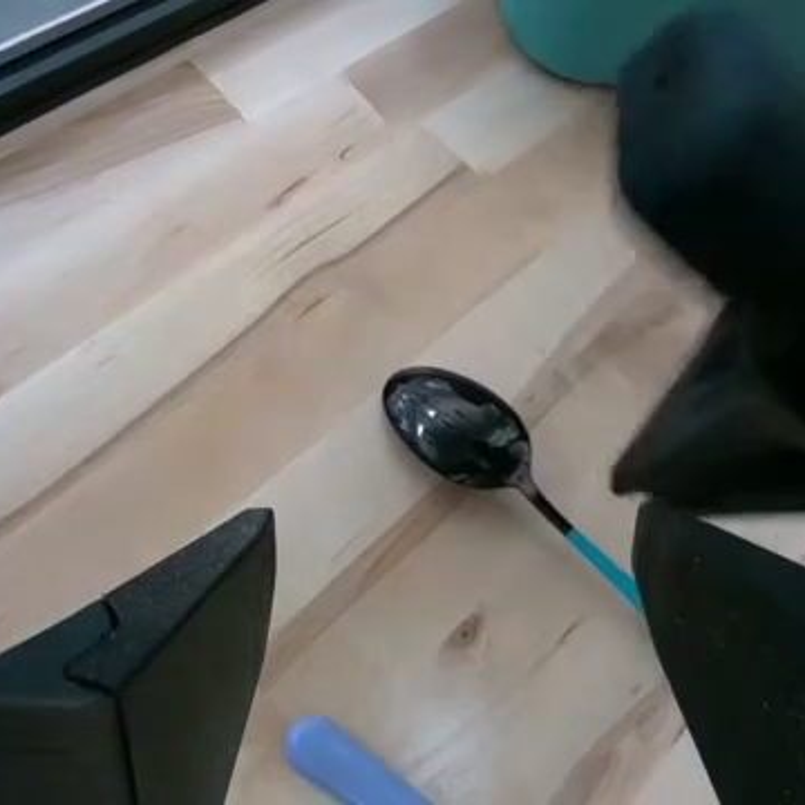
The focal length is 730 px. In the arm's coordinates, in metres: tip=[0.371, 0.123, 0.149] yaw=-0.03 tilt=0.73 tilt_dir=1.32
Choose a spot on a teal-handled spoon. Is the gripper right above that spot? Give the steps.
Teal-handled spoon: at (455, 425)
Going straight down, the gripper lands at: (332, 621)
Gap right in the picture: about 0.043 m
Gap up in the picture: about 0.071 m
Picture right, in the arm's axes = (cos(yaw), sin(yaw)) = (cos(-0.03), sin(-0.03)) = (1.000, -0.030)
Picture up, in the arm's axes = (-sin(yaw), cos(yaw)) = (0.030, 1.000)
Move = gap right * picture right + gap up * picture up = 0.043 * (1.000, -0.030) + 0.071 * (0.030, 1.000) = (0.045, 0.070) m
Target = tip + move = (0.371, 0.123) + (0.045, 0.070) = (0.416, 0.193) m
Distance to move = sqrt(0.045^2 + 0.070^2) = 0.083 m
Lined up (within 0.02 m)? 0.083 >= 0.02, so no
